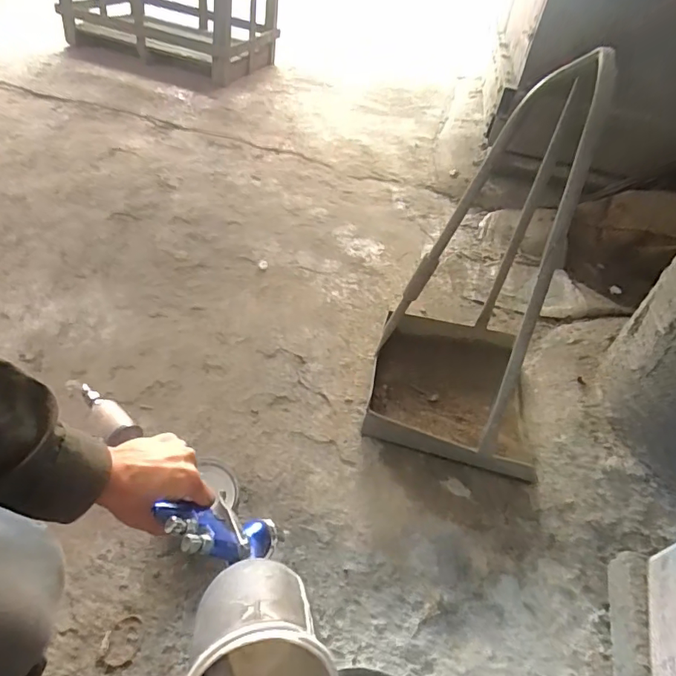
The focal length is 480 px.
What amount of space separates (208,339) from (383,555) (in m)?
0.477

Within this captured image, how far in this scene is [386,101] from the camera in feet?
6.620

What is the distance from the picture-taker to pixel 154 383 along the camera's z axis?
802 mm

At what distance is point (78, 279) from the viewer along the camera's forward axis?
37.24 inches

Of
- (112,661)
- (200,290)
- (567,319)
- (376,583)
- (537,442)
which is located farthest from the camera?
(567,319)

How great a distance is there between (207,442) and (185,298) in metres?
0.328

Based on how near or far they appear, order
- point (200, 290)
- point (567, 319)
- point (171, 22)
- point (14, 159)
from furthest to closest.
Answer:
point (171, 22)
point (14, 159)
point (567, 319)
point (200, 290)

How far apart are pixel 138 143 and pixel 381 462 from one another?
1.216 metres

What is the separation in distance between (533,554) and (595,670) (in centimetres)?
13.6

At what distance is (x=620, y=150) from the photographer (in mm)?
1268

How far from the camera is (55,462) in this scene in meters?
0.385

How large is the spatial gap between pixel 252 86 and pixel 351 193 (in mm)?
827

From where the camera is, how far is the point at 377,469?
2.426 feet

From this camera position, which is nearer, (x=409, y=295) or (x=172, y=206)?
(x=409, y=295)

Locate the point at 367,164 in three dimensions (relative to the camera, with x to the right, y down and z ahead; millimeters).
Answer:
(92, -550, 1525)

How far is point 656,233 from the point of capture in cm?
118.9

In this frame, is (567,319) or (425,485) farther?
(567,319)

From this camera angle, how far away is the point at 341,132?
171.7cm

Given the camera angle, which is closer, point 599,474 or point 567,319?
point 599,474

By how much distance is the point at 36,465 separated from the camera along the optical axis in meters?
0.377

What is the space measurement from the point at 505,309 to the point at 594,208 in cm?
42.7

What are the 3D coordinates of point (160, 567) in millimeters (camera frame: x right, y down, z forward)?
(-220, 284, 601)

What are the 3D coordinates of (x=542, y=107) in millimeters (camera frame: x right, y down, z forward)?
(502, -568, 1193)
